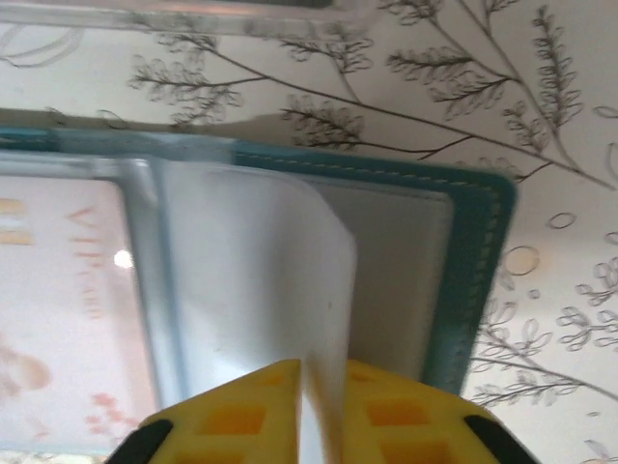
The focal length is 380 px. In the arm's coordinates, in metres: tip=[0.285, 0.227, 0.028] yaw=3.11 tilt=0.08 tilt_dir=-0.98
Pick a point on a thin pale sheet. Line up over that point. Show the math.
Thin pale sheet: pixel (262, 270)
Where the gripper would land: (316, 373)
Error right in the image ≈ -0.014 m
Error up in the image ≈ 0.024 m
Image right, in the arm's axes = (cos(yaw), sin(yaw)) = (cos(3.11), sin(3.11)) = (-1.000, 0.032)
Image up, in the arm's axes = (-sin(yaw), cos(yaw)) = (-0.032, -1.000)
Move = error right * image right + error up * image up = -0.014 * (-1.000, 0.032) + 0.024 * (-0.032, -1.000) = (0.013, -0.024) m
New position = tip + move = (0.285, 0.227) + (0.013, -0.024) = (0.298, 0.203) m
Distance to move = sqrt(0.013^2 + (-0.024)^2) = 0.027 m
Already lined up (within 0.02 m)? 0.027 >= 0.02, so no
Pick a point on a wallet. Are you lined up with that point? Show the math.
Wallet: pixel (483, 262)
Where the gripper would land: (316, 373)
Error right in the image ≈ 0.042 m
Error up in the image ≈ 0.024 m
Image right, in the arm's axes = (cos(yaw), sin(yaw)) = (cos(3.11), sin(3.11)) = (-1.000, 0.032)
Image up, in the arm's axes = (-sin(yaw), cos(yaw)) = (-0.032, -1.000)
Move = error right * image right + error up * image up = 0.042 * (-1.000, 0.032) + 0.024 * (-0.032, -1.000) = (-0.043, -0.023) m
New position = tip + move = (0.285, 0.227) + (-0.043, -0.023) = (0.242, 0.204) m
Distance to move = sqrt((-0.043)^2 + (-0.023)^2) = 0.049 m
Lined up (within 0.02 m)? 0.049 >= 0.02, so no
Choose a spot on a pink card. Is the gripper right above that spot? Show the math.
Pink card: pixel (59, 309)
Where the gripper would land: (316, 373)
Error right in the image ≈ -0.069 m
Error up in the image ≈ 0.012 m
Image right, in the arm's axes = (cos(yaw), sin(yaw)) = (cos(3.11), sin(3.11)) = (-1.000, 0.032)
Image up, in the arm's axes = (-sin(yaw), cos(yaw)) = (-0.032, -1.000)
Move = error right * image right + error up * image up = -0.069 * (-1.000, 0.032) + 0.012 * (-0.032, -1.000) = (0.069, -0.014) m
New position = tip + move = (0.285, 0.227) + (0.069, -0.014) = (0.354, 0.213) m
Distance to move = sqrt(0.069^2 + (-0.014)^2) = 0.070 m
Lined up (within 0.02 m)? 0.070 >= 0.02, so no
